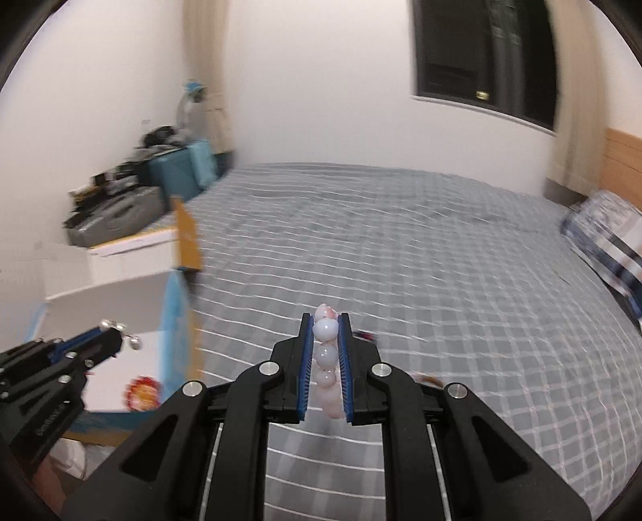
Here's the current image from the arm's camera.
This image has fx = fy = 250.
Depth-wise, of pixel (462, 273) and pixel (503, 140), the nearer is pixel (462, 273).
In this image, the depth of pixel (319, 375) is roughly 11 cm.
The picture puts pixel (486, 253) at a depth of 61 cm.
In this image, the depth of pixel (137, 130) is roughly 82 cm.
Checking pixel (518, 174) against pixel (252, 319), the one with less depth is pixel (252, 319).
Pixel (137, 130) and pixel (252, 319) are 119 cm apart.
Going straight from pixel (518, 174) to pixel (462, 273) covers 88 cm.
